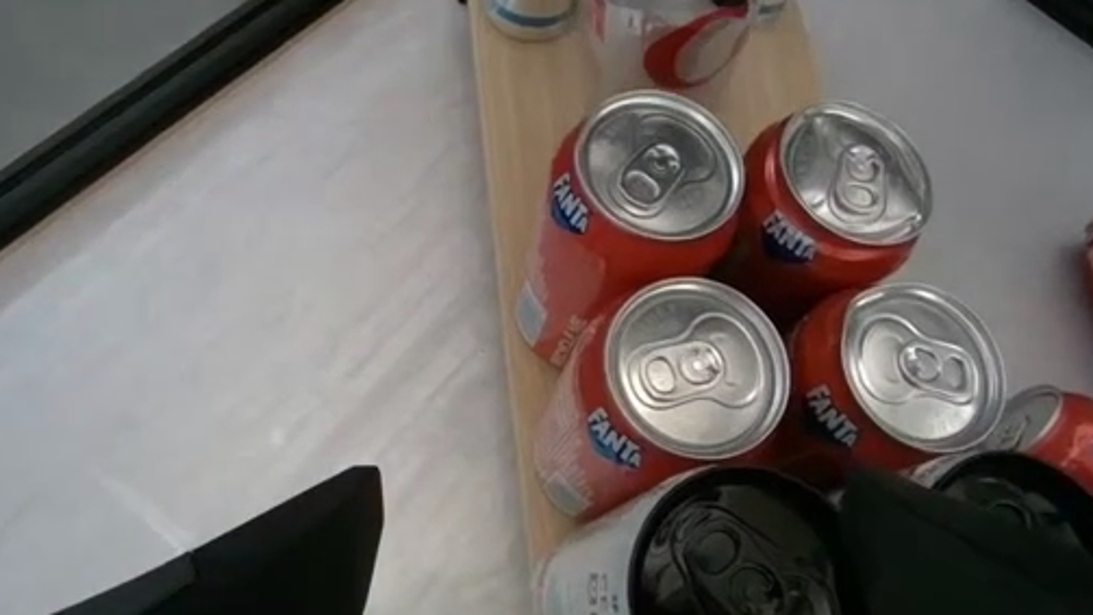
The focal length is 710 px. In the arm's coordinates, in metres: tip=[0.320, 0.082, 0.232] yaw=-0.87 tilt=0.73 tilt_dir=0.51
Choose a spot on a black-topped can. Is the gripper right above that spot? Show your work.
Black-topped can: pixel (700, 592)
Where the gripper would land: (478, 590)
Offset right in the image: about 0.031 m
Offset up in the image: about -0.012 m
Image right, in the arm's axes = (cos(yaw), sin(yaw)) = (cos(-0.87), sin(-0.87)) = (0.645, -0.764)
Image up, in the arm's axes = (-sin(yaw), cos(yaw)) = (0.764, 0.645)
Move = offset right * image right + offset up * image up = 0.031 * (0.645, -0.764) + (-0.012) * (0.764, 0.645) = (0.011, -0.031) m
Goal = tip + move = (0.320, 0.082) + (0.011, -0.031) = (0.331, 0.051) m
Distance to move = sqrt(0.011^2 + (-0.031)^2) = 0.033 m
Lined up (within 0.02 m)? 0.033 >= 0.02, so no
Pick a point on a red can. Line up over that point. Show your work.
Red can: pixel (648, 161)
Where the gripper would land: (478, 590)
Offset right in the image: about 0.035 m
Offset up in the image: about 0.117 m
Image right, in the arm's axes = (cos(yaw), sin(yaw)) = (cos(-0.87), sin(-0.87)) = (0.645, -0.764)
Image up, in the arm's axes = (-sin(yaw), cos(yaw)) = (0.764, 0.645)
Move = offset right * image right + offset up * image up = 0.035 * (0.645, -0.764) + 0.117 * (0.764, 0.645) = (0.112, 0.049) m
Goal = tip + move = (0.320, 0.082) + (0.112, 0.049) = (0.432, 0.131) m
Distance to move = sqrt(0.112^2 + 0.049^2) = 0.122 m
Lined up already (within 0.02 m)? 0.122 >= 0.02, so no
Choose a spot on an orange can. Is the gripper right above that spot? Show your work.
Orange can: pixel (894, 350)
Where the gripper would land: (478, 590)
Offset right in the image: about 0.109 m
Offset up in the image: about 0.059 m
Image right, in the arm's axes = (cos(yaw), sin(yaw)) = (cos(-0.87), sin(-0.87)) = (0.645, -0.764)
Image up, in the arm's axes = (-sin(yaw), cos(yaw)) = (0.764, 0.645)
Move = offset right * image right + offset up * image up = 0.109 * (0.645, -0.764) + 0.059 * (0.764, 0.645) = (0.115, -0.045) m
Goal = tip + move = (0.320, 0.082) + (0.115, -0.045) = (0.435, 0.037) m
Distance to move = sqrt(0.115^2 + (-0.045)^2) = 0.123 m
Lined up (within 0.02 m)? 0.123 >= 0.02, so no
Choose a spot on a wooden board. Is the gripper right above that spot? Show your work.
Wooden board: pixel (537, 81)
Where the gripper would land: (478, 590)
Offset right in the image: about 0.018 m
Offset up in the image: about 0.253 m
Image right, in the arm's axes = (cos(yaw), sin(yaw)) = (cos(-0.87), sin(-0.87)) = (0.645, -0.764)
Image up, in the arm's axes = (-sin(yaw), cos(yaw)) = (0.764, 0.645)
Move = offset right * image right + offset up * image up = 0.018 * (0.645, -0.764) + 0.253 * (0.764, 0.645) = (0.205, 0.149) m
Goal = tip + move = (0.320, 0.082) + (0.205, 0.149) = (0.525, 0.231) m
Distance to move = sqrt(0.205^2 + 0.149^2) = 0.253 m
Lined up (within 0.02 m)? 0.253 >= 0.02, so no
